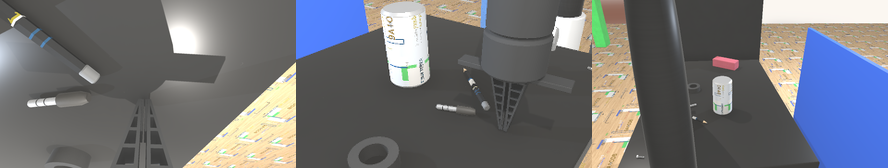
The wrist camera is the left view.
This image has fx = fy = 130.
Input: Between the pencil at column 46, row 41 and the plug at column 63, row 100, which is nearer the lens?
[1] the pencil
[2] the plug
Output: 1
Input: Please give distance of the point at column 238, row 56 from the plug at column 63, row 100.
[1] 23.0 cm
[2] 13.0 cm
[3] 7.4 cm
Output: 2
Input: Would you say the point at column 238, row 56 lies more than 4.6 cm from where the camera is?
[1] Yes
[2] No
Output: 1
Input: camera to the point at column 282, row 104 distance pls
[1] 193.9 cm
[2] 58.4 cm
[3] 106.4 cm
[4] 32.0 cm
Output: 3
Input: Could you estimate how far the point at column 77, row 115 is from the camera?
[1] 19.4 cm
[2] 13.5 cm
Output: 2
